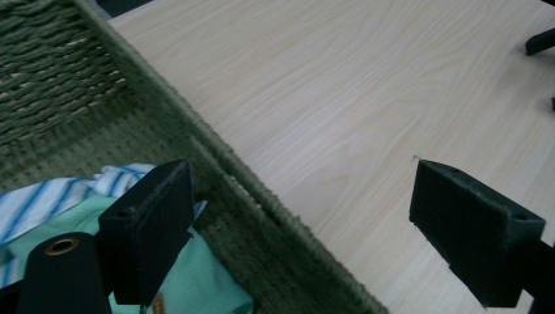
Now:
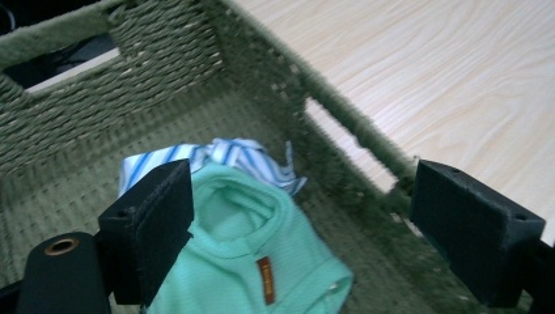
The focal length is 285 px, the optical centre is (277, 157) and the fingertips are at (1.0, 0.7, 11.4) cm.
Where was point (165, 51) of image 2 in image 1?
[48, 71]
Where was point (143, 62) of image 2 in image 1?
[20, 84]
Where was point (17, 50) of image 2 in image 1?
out of view
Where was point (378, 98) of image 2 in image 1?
[292, 109]
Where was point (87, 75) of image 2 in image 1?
out of view
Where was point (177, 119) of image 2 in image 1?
[74, 144]
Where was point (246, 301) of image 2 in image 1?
out of view
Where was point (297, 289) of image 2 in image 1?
out of view
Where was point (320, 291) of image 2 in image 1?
out of view
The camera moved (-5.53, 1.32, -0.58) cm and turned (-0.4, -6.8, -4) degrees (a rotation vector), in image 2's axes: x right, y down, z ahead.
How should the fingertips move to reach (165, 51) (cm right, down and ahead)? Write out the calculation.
Match in image 1: (48, 71)
Lens distortion: small
Without the rotation = (48, 71) rotated by (0.4, 6.8, 4) degrees = (104, 62)
Parallax in x = 104 − 165 = -61 px
Pixels from centre = 104 − 277 = -173 px
Depth = (focal length × move right − pixels from centre × move ahead) / parallax = (285 × (-5.53) − (-173) × (-0.58)) / (-61) = (-1576.05 − 100.34) / (-61) = -1676.39 / (-61) = 27.5 cm
Right of the camera = (x − centre x) × depth / focal length = (165 − 277) × 27.5 / 285 = -10.8 cm
Down from the camera = (y − centre y) × depth / focal length = (51 − 157) × 27.5 / 285 = -10.2 cm
From the fingertips = (right, down, depth) − fingertips = (-10.8, -10.2, 27.5) − (1.0, 0.7, 11.4) = (-11.8, -10.9, 16.1) cm
Would closing now pinch that exact spot? no
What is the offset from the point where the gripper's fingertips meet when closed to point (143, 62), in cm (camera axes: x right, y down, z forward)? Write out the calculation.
Match in image 1: (20, 84)
Lens distortion: small
Without the rotation = (20, 84) rotated by (0.4, 6.8, 4) degrees = (80, 73)
Parallax in x = 80 − 143 = -63 px
Pixels from centre = 80 − 277 = -197 px
Depth = (focal length × move right − pixels from centre × move ahead) / parallax = (285 × (-5.53) − (-197) × (-0.58)) / (-63) = (-1576.05 − 114.26) / (-63) = -1690.31 / (-63) = 26.8 cm
Right of the camera = (x − centre x) × depth / focal length = (143 − 277) × 26.8 / 285 = -12.6 cm
Down from the camera = (y − centre y) × depth / focal length = (62 − 157) × 26.8 / 285 = -8.9 cm
From the fingertips = (right, down, depth) − fingertips = (-12.6, -8.9, 26.8) − (1.0, 0.7, 11.4) = (-13.6, -9.6, 15.4) cm
Would closing now pinch that exact spot? no
